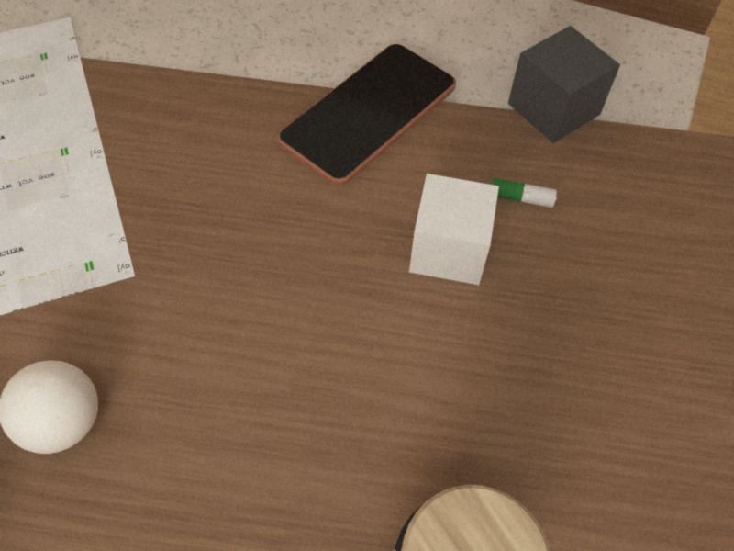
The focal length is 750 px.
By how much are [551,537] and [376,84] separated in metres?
0.387

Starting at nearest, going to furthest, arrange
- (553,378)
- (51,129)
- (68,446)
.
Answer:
(68,446) < (553,378) < (51,129)

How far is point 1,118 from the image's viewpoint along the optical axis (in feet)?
2.055

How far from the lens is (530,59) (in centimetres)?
59.6

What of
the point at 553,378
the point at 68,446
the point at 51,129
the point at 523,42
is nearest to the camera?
the point at 68,446

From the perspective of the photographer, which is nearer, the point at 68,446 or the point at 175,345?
the point at 68,446

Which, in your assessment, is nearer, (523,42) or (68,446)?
(68,446)

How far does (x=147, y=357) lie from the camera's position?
51.6cm

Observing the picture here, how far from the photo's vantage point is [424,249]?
1.728ft

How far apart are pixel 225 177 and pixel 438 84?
199mm

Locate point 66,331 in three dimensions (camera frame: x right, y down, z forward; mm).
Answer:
(-210, 39, 525)

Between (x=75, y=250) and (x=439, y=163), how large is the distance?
289 millimetres

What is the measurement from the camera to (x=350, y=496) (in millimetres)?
469

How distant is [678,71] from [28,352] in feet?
1.919

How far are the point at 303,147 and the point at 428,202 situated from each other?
0.135 meters

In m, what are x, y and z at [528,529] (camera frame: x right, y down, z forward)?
(0.068, 0.108, 0.319)

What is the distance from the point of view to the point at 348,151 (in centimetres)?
60.4

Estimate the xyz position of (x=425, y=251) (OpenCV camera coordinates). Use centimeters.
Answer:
(4.1, -1.7, 52.8)

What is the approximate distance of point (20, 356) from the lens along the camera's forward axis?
20.25 inches

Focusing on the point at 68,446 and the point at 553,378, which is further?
the point at 553,378

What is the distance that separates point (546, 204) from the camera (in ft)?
1.909

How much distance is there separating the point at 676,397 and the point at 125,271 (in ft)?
1.306

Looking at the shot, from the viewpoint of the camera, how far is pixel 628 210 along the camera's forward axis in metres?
0.589
